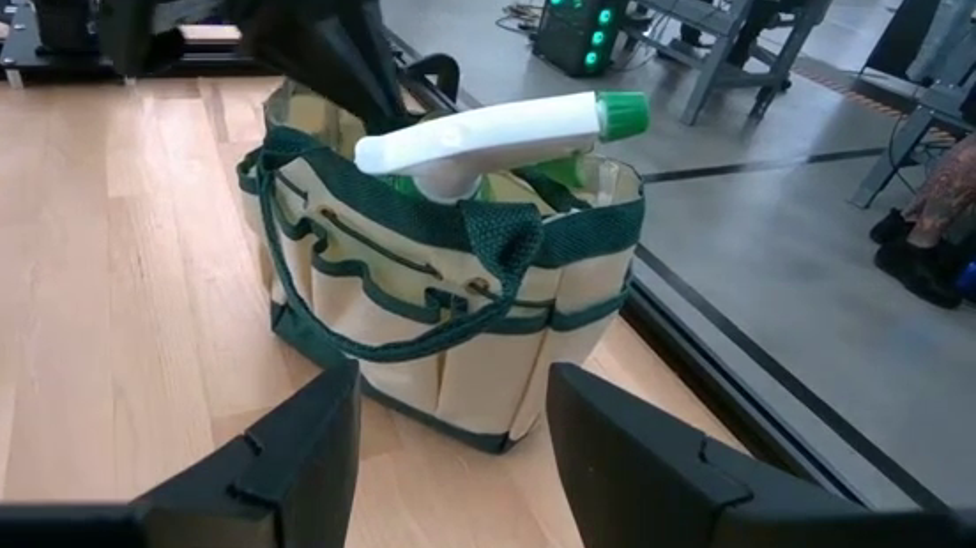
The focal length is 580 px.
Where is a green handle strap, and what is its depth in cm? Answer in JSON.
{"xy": [503, 225], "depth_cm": 20.2}
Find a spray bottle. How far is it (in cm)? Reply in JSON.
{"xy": [439, 154], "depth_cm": 17.7}
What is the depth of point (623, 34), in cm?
337.6
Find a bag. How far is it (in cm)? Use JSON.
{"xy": [467, 292], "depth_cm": 22.7}
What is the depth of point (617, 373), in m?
0.376
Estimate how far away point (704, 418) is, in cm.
35.6
